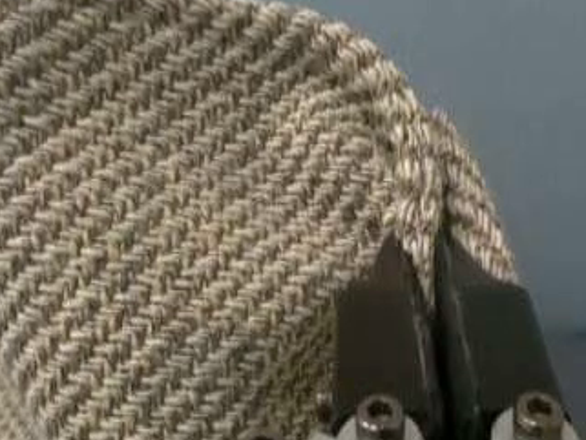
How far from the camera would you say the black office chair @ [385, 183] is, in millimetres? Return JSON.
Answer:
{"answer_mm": null}
How far does pixel [61, 50] sit from pixel [570, 322], in millimetres? Return JSON.
Answer:
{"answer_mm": 469}
Which one's nearer, pixel [61, 303] or pixel [446, 33]? Return JSON.
Answer:
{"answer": "pixel [61, 303]"}
What's the range from the camera to the woven cloth @ [150, 185], in millimetres? Return JSON.
Answer:
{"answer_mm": 170}
